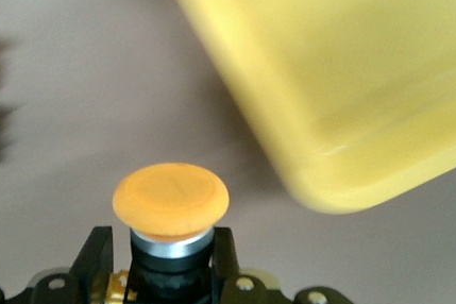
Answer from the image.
> the orange-yellow button near (170, 210) how wide
Answer in centimeters.
Around 4.0 cm
> Which is nearer to the camera, would you say: the yellow tray near (358, 4) or the orange-yellow button near (170, 210)?
The orange-yellow button
